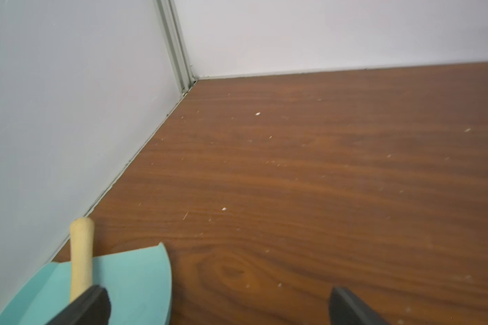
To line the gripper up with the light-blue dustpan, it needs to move 7.3 cm to the left.
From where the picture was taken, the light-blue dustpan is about 20.6 cm away.
